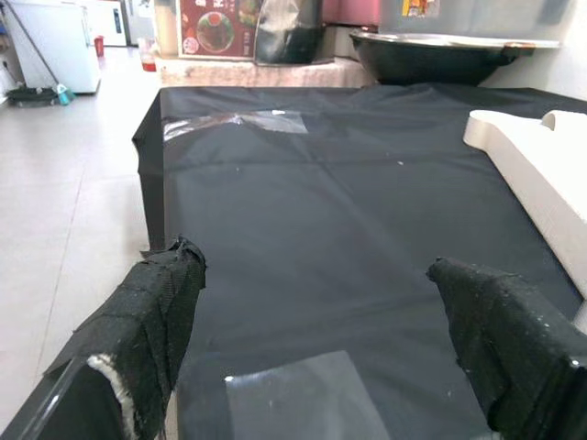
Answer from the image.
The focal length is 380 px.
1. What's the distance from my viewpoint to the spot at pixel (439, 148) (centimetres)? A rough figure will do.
~42cm
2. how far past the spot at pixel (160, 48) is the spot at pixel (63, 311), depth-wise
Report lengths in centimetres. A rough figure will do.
~17cm
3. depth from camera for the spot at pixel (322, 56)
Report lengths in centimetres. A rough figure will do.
~106cm
